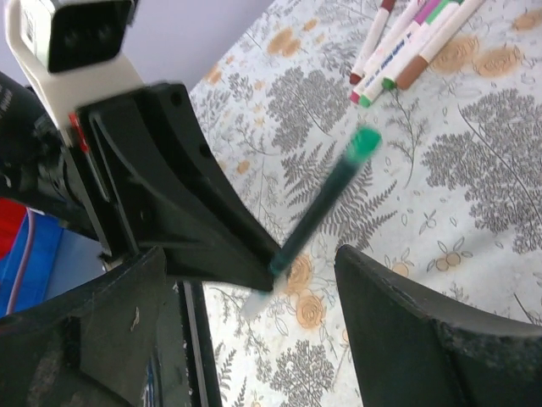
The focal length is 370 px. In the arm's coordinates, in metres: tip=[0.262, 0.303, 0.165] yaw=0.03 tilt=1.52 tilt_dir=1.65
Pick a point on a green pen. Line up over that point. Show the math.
Green pen: at (363, 144)
Spot straight below the gripper: (408, 338)
Error right in the picture ≈ 0.058 m (as if seen from straight overhead; perspective puts the point's pixel left of the landing spot)
Error up in the picture ≈ 0.016 m
Picture right, in the arm's axes = (cos(yaw), sin(yaw)) = (cos(0.03), sin(0.03)) = (1.000, 0.030)
Picture up, in the arm's axes = (-sin(yaw), cos(yaw)) = (-0.030, 1.000)
Move = error right × picture right + error up × picture up = 0.058 × (1.000, 0.030) + 0.016 × (-0.030, 1.000) = (0.058, 0.018) m
Goal = tip + move = (0.262, 0.303) + (0.058, 0.018) = (0.320, 0.321) m
Length of the move = √(0.058² + 0.018²) = 0.061 m
Lined up to begin with (within 0.02 m)? 0.061 ≥ 0.02, so no
